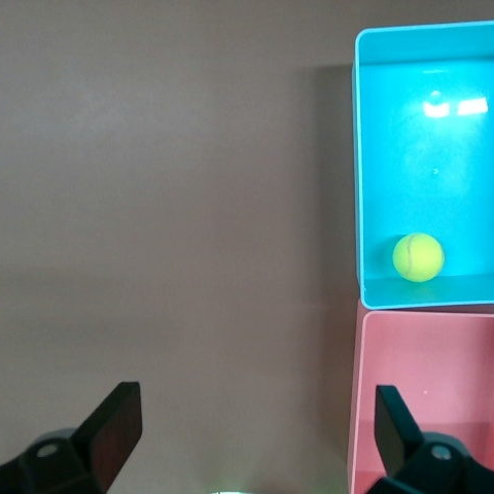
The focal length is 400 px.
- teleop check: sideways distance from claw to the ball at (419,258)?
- Roughly 0.178m to the right.
